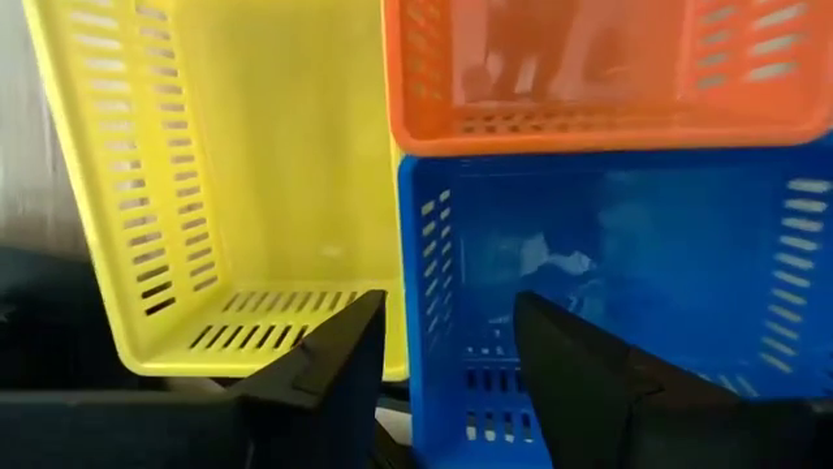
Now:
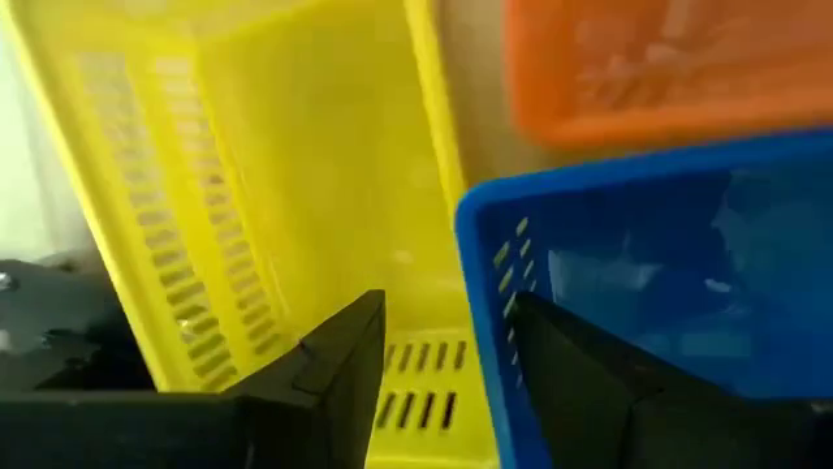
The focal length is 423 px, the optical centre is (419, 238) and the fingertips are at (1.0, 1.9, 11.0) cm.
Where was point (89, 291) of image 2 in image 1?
[8, 255]
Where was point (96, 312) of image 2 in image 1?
[16, 276]
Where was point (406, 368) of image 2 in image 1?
[319, 308]
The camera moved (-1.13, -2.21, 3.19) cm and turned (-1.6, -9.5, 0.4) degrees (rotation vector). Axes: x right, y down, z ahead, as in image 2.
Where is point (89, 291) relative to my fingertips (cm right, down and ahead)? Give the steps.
Match in image 1: (8, 255)
Lens distortion: small
With the camera's turn undone = (8, 255) rotated by (1.6, 9.5, -0.4) degrees = (127, 244)
Parallax in y = 244 - 291 = -47 px
Pixels from centre = 244 - 238 = 6 px
Depth = (focal length · move down - pixels from centre · move ahead) / parallax = (423 · (-2.21) - 6 · 3.19) / (-47) = (-934.83 - 19.14) / (-47) = -953.97 / (-47) = 20.3 cm
Right of the camera ≈ -16.1 cm
Down from the camera ≈ 2.6 cm
From the fingertips = (right, down, depth) - fingertips = (-16.1, 2.6, 20.3) - (1.0, 1.9, 11.0) = (-17.1, 0.7, 9.3) cm
Would the fingertips close on that exact spot? no
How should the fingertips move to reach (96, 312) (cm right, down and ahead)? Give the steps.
Match in image 1: (16, 276)
Lens distortion: small
With the camera's turn undone = (16, 276) rotated by (1.6, 9.5, -0.4) degrees = (133, 262)
Parallax in y = 262 - 312 = -50 px
Pixels from centre = 262 - 238 = 24 px
Depth = (focal length · move down - pixels from centre · move ahead) / parallax = (423 · (-2.21) - 24 · 3.19) / (-50) = (-934.83 - 76.56) / (-50) = -1011.39 / (-50) = 20.2 cm
Right of the camera ≈ -15.6 cm
Down from the camera ≈ 3.5 cm
From the fingertips = (right, down, depth) - fingertips = (-15.6, 3.5, 20.2) - (1.0, 1.9, 11.0) = (-16.6, 1.6, 9.2) cm
Would the fingertips close on that exact spot? no
